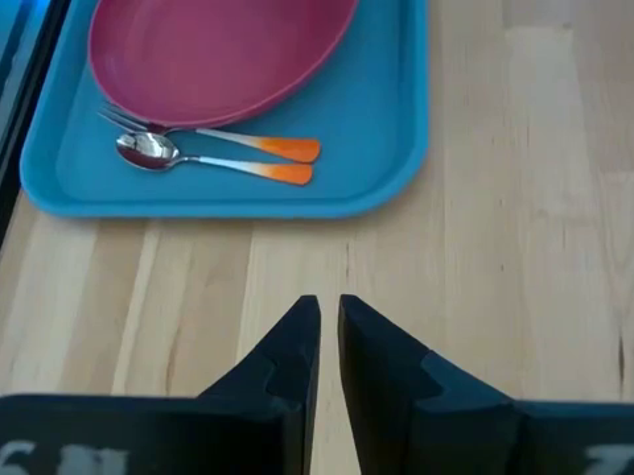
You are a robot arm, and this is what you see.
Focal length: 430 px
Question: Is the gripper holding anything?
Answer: No, the gripper's jaws are empty and not touching any object.

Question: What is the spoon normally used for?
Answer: Eating or stirring food

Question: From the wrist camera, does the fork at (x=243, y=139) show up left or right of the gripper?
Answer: Left, that's it.

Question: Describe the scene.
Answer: A blue tray sits on a light wooden surface, holding a dark pink dish along with a fork and a spoon that have orange and white handles. The black jaws of a gripper reach in from the bottom of the view, over bare wood.

